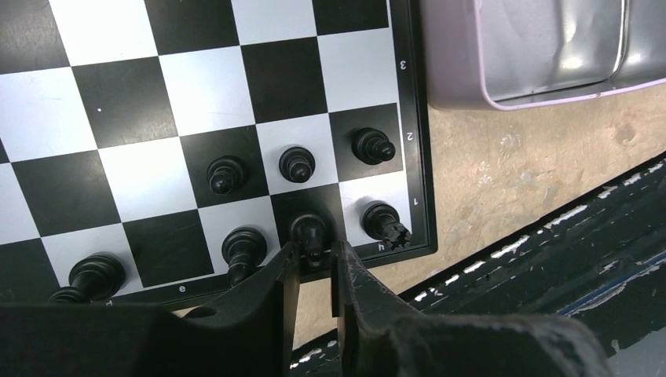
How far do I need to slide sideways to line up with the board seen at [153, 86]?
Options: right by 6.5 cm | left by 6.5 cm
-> left by 6.5 cm
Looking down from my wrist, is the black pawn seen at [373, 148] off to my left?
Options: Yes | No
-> No
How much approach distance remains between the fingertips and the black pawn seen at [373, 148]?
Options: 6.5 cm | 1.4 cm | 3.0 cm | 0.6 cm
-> 3.0 cm
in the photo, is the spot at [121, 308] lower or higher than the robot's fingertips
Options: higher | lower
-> lower
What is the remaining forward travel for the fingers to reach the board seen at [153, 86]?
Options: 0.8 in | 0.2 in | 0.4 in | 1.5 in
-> 1.5 in
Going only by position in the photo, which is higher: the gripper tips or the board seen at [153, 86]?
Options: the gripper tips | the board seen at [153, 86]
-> the board seen at [153, 86]
